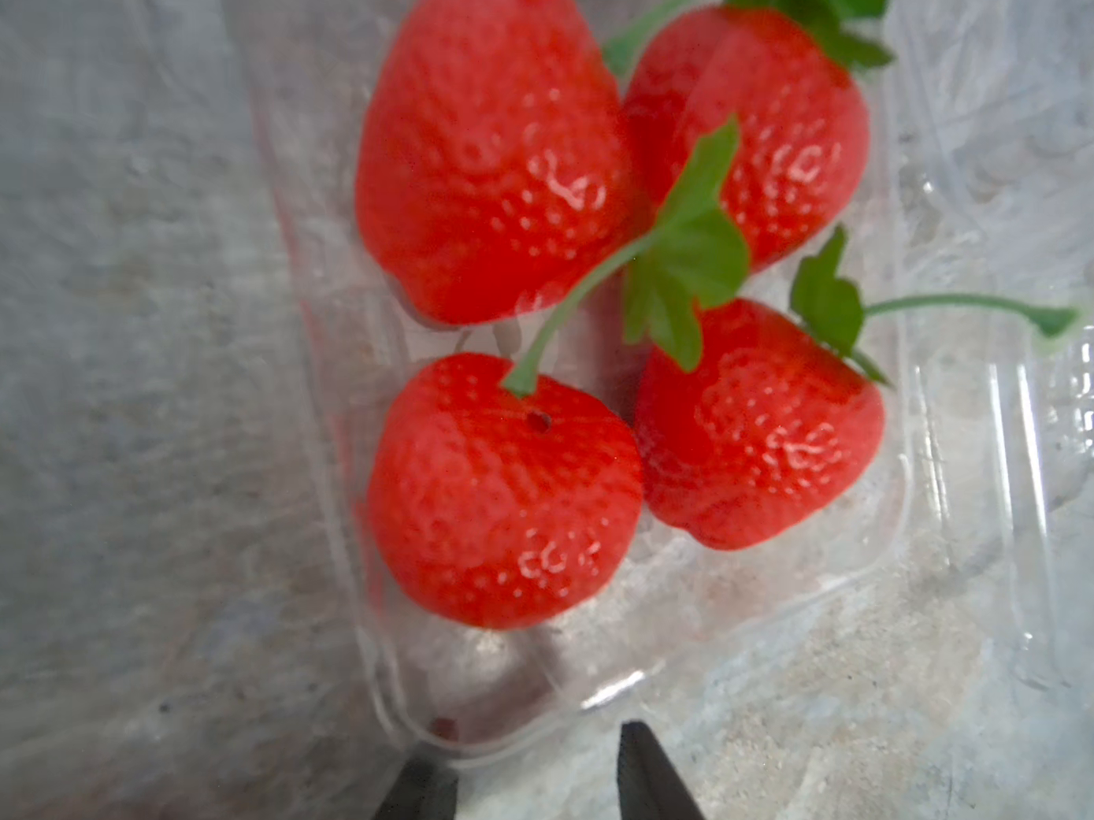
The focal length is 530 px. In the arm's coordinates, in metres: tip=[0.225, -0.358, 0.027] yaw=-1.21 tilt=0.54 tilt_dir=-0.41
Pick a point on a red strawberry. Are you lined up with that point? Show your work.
Red strawberry: at (501, 195)
Where the gripper would land: (515, 703)
Offset right in the image ≈ -0.013 m
Offset up in the image ≈ 0.081 m
Image right, in the arm's axes = (cos(yaw), sin(yaw)) = (cos(-1.21), sin(-1.21)) = (0.353, -0.936)
Image up, in the arm's axes = (-sin(yaw), cos(yaw)) = (0.936, 0.353)
Move = offset right × image right + offset up × image up = -0.013 × (0.353, -0.936) + 0.081 × (0.936, 0.353) = (0.071, 0.041) m
New position = tip + move = (0.225, -0.358) + (0.071, 0.041) = (0.296, -0.317) m
Distance to move = √(0.071² + 0.041²) = 0.082 m
Lined up (within 0.02 m)? 0.082 ≥ 0.02, so no
